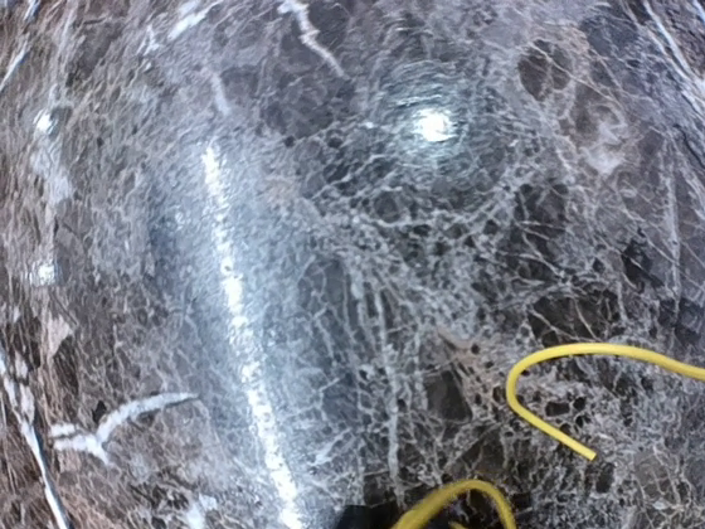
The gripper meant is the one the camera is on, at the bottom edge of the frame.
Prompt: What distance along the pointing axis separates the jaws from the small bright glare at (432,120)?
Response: 2.0 inches.

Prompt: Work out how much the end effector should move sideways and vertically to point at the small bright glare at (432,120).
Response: Right by 0.4 inches, up by 3.3 inches.

